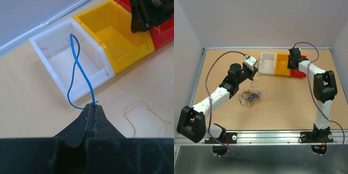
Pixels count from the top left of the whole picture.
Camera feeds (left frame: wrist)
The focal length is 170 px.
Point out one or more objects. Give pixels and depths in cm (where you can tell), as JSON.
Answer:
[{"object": "loose yellow cable", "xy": [151, 110]}, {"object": "white bin", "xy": [55, 29], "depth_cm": 40.7}]

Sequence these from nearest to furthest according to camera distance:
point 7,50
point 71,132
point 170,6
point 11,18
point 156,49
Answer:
point 71,132
point 170,6
point 156,49
point 11,18
point 7,50

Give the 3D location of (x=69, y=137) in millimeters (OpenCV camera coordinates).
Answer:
(-8, 23, 76)

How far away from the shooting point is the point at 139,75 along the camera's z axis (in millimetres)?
402

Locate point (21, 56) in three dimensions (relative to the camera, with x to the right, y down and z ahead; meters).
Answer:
(-0.182, -0.084, 0.482)

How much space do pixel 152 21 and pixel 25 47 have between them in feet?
1.167

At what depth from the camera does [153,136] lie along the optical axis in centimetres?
33.0

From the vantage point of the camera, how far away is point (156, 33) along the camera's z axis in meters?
0.387

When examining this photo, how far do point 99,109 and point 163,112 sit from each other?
27.7 centimetres

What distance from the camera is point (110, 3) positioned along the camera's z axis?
43.4 centimetres

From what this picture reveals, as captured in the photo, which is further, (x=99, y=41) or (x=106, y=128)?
(x=99, y=41)

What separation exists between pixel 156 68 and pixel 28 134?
33.8cm

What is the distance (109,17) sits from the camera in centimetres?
46.4

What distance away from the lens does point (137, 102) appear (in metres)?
0.369

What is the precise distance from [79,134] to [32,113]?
0.335m

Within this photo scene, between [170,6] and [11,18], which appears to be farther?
[11,18]

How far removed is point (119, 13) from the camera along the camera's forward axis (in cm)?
42.6

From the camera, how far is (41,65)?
0.457 m
